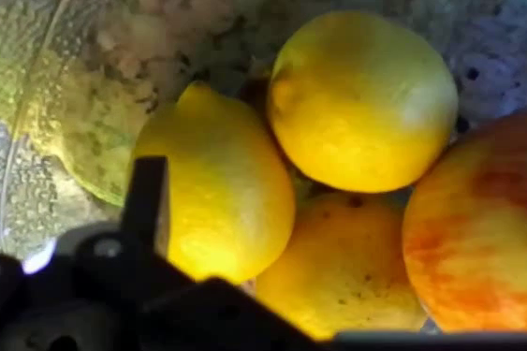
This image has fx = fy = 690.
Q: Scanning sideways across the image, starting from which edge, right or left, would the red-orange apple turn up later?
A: Left.
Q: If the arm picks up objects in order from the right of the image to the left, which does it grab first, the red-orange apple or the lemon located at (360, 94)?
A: The red-orange apple.
